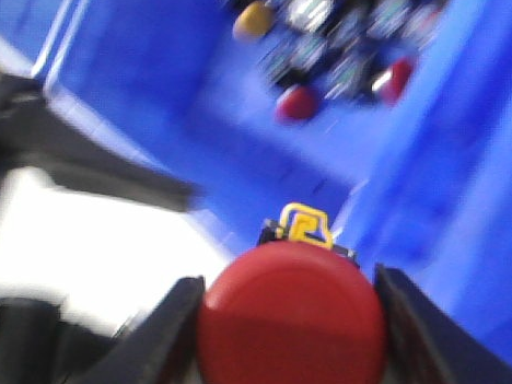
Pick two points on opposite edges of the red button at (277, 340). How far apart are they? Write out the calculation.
Real span ~ 3.4 cm
Opposite edges: (198, 340), (385, 340)
Span in pixels = 385 - 198 = 187 px
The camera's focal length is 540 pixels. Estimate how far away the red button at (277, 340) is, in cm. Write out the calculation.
Depth = focal length * real span / span in pixels = 540 * 3.4 / 187 = 9.8 cm
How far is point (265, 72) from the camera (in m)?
0.535
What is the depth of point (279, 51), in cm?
53.1
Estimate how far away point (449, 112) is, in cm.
25.3
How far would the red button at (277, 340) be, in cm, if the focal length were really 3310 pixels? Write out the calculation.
Depth = focal length * real span / span in pixels = 3310 * 3.4 / 187 = 60.2 cm
